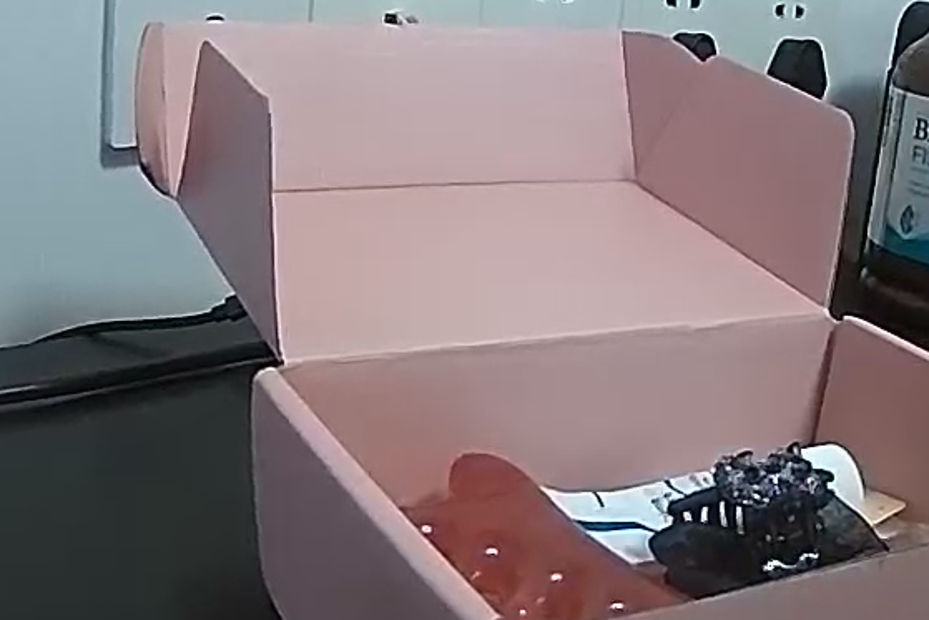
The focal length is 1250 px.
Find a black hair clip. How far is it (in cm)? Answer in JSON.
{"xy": [770, 517], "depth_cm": 27.3}
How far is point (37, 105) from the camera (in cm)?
42.7
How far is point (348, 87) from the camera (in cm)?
38.5
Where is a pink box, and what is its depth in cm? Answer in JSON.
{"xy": [567, 255], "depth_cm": 36.6}
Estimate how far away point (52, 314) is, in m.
0.452
